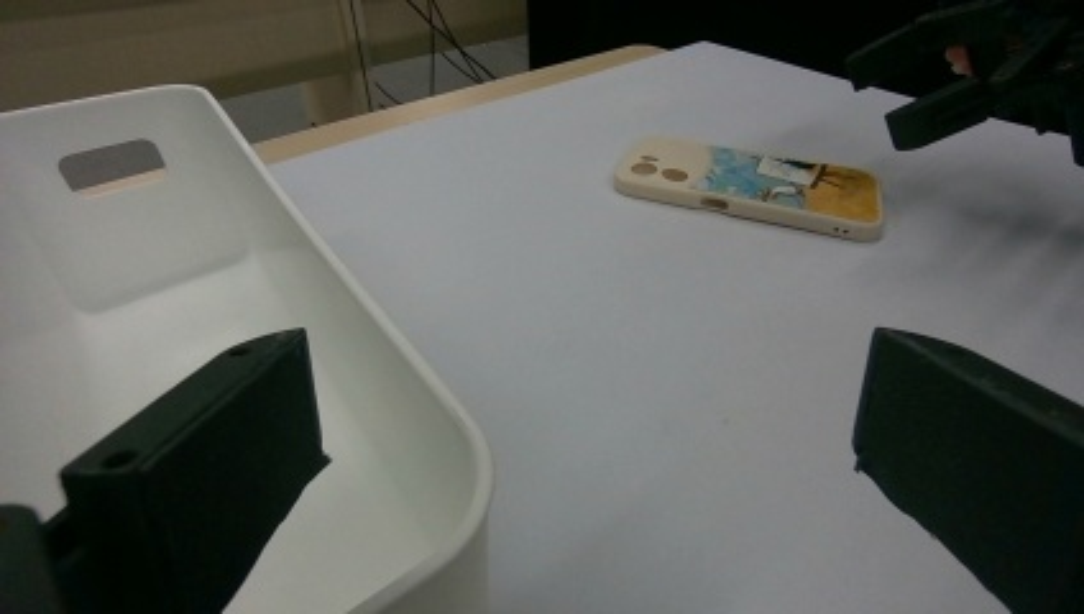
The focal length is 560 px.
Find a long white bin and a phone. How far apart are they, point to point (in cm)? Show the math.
Long white bin: at (170, 262), depth: about 29.5 cm
Phone: at (819, 198), depth: about 34.9 cm
Gap across the image: about 37.8 cm
Depth gap = 34.9 - 29.5 = 5.4 cm
Total distance = sqrt(gap across the image^2 + depth gap^2) = sqrt(37.8^2 + 5.4^2) = 38.2 cm
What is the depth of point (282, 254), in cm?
23.1
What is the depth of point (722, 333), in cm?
27.8
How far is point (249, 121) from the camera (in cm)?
213.1
